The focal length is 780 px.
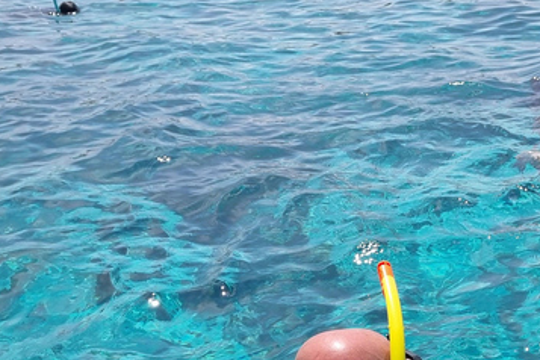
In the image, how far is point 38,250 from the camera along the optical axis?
5431 mm

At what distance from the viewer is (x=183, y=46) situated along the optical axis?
37.1ft

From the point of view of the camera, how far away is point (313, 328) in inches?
166

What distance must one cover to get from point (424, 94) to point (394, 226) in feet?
10.3

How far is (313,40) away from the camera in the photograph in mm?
10941

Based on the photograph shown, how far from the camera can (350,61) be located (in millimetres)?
9635

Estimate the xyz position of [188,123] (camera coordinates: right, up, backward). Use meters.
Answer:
(-0.79, 0.56, -7.82)

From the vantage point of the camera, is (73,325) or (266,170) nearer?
(73,325)

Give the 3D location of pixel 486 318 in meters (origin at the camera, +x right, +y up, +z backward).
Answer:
(1.18, -0.76, -4.13)

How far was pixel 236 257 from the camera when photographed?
509 cm

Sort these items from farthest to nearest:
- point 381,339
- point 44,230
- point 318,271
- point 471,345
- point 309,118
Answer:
point 309,118
point 44,230
point 318,271
point 471,345
point 381,339

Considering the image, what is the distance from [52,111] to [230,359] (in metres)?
5.27

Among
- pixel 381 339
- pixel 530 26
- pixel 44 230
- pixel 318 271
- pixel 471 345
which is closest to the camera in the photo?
pixel 381 339

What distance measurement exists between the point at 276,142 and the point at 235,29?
5.54 meters

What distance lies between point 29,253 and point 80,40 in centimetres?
731

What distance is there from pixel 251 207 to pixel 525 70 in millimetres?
4331

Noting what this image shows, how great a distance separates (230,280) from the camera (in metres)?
4.81

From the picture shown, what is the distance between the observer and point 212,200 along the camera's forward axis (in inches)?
236

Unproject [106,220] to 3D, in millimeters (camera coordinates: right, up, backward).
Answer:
(-1160, -286, -5835)

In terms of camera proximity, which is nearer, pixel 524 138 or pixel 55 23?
pixel 524 138

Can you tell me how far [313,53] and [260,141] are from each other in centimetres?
341

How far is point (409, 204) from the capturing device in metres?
5.48

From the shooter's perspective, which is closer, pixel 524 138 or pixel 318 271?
pixel 318 271
